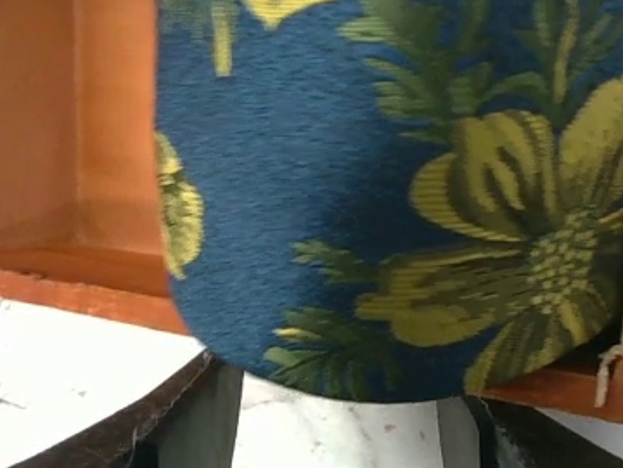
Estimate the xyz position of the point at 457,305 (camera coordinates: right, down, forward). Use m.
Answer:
(0.018, 0.009, 0.083)

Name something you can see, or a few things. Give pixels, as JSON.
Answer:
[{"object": "rolled tie", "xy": [400, 148]}]

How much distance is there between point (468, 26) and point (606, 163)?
2.7cm

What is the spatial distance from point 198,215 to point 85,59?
13.7 cm

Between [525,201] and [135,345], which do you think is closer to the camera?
[525,201]

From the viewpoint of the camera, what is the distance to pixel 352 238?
0.260ft

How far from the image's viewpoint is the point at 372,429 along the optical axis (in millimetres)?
169

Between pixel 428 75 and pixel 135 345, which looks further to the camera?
pixel 135 345

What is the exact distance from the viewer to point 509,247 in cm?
8.1

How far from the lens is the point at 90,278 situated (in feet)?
0.517

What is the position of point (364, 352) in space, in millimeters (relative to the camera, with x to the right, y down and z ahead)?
(7, 15, 84)

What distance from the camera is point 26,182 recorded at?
0.658ft

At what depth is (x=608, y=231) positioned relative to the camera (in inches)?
3.45

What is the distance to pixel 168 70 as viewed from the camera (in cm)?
9.1

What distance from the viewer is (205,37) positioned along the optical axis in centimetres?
8.5

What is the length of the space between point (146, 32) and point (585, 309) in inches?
5.90

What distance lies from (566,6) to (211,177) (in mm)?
47
